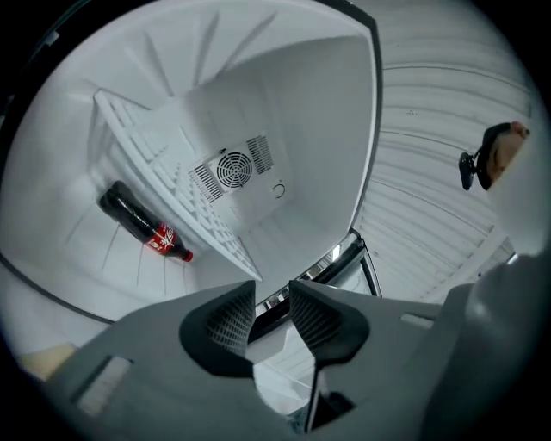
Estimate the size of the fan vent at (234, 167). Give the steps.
Real span ~ 8.0 cm
Edges: (234, 152), (234, 188)
Span in pixels = 188 - 152 = 36 px
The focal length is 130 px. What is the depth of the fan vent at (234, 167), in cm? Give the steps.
Distance = focal length * real span / span in pixels = 130 * 8.0 / 36 = 28.9 cm
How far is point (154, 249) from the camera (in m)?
0.208
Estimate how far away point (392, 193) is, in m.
1.507
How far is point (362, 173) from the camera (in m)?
0.173
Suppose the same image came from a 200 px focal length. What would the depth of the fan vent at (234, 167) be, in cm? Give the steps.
Distance = focal length * real span / span in pixels = 200 * 8.0 / 36 = 44.4 cm
